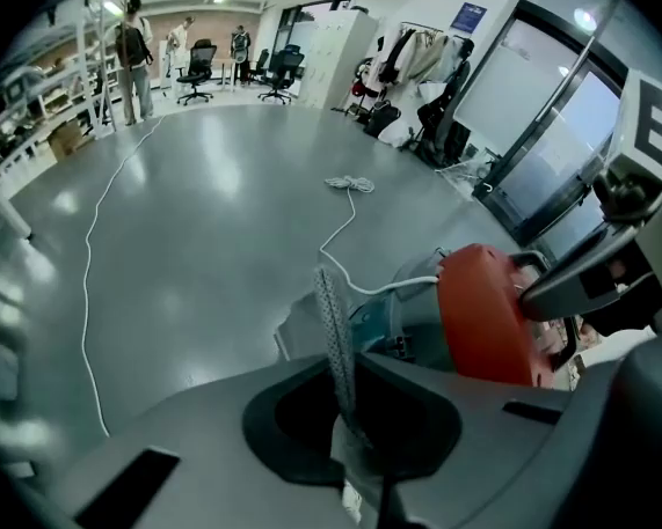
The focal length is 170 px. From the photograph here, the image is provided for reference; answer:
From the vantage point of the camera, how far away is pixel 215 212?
0.586 meters

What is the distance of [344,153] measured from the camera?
3.873ft

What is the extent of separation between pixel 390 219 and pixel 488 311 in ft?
2.684

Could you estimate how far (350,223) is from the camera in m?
0.749

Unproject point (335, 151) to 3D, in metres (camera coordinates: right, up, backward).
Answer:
(0.024, 0.833, -1.162)

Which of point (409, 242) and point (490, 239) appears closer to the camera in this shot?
point (409, 242)

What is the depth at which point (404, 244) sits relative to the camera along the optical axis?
0.780 meters

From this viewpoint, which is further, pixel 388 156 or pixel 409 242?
pixel 388 156

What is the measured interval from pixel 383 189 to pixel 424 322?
1032 millimetres

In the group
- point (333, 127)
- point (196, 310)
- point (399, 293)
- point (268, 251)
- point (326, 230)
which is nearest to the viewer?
point (399, 293)

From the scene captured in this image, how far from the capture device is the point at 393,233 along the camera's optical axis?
80.3 centimetres

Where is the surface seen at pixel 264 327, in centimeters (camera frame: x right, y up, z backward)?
(-17.6, -16.5, -43.9)

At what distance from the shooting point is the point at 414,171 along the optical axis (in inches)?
57.14

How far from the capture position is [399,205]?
3.193ft

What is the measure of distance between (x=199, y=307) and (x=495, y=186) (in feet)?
9.328

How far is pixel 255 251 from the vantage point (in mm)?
550

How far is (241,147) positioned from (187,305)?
36.99 inches
